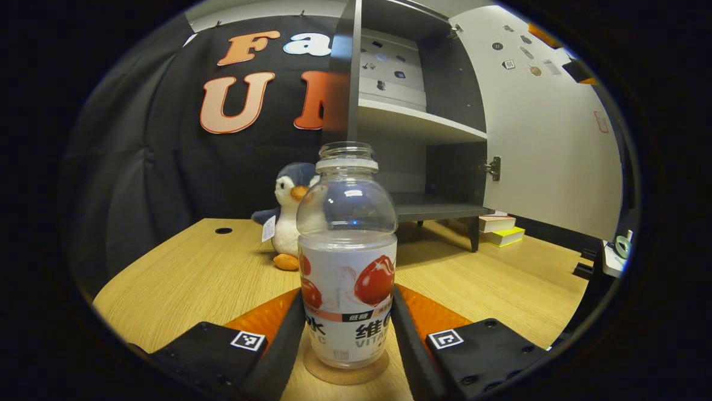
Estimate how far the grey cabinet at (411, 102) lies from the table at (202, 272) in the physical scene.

81.0cm

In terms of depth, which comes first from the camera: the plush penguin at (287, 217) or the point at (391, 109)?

the point at (391, 109)

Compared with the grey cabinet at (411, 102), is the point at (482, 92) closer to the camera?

yes

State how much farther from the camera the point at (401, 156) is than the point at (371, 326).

49.9cm

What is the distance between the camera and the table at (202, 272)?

26.5cm

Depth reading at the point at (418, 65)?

58.9cm

